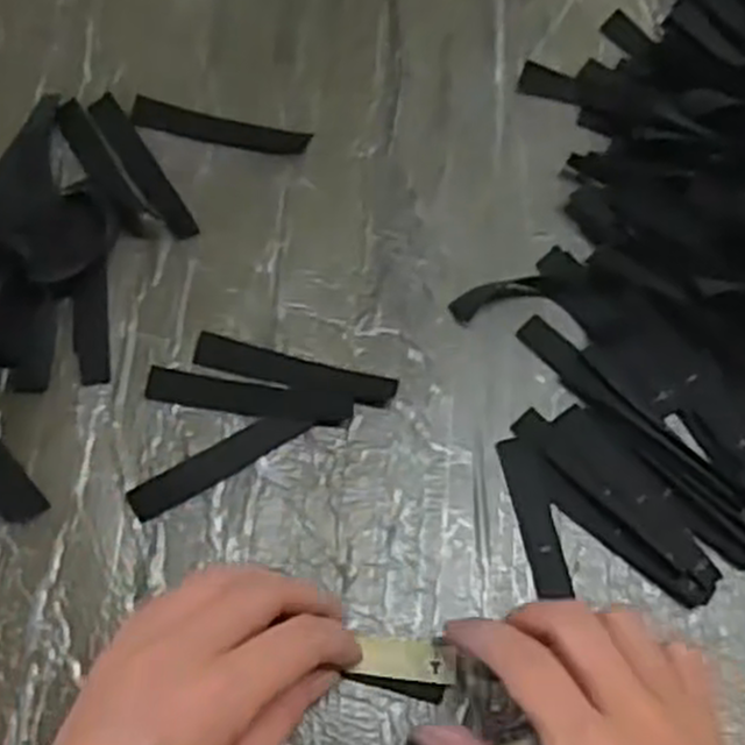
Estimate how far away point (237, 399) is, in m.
0.415
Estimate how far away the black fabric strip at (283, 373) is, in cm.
42.2
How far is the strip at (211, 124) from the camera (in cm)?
46.8
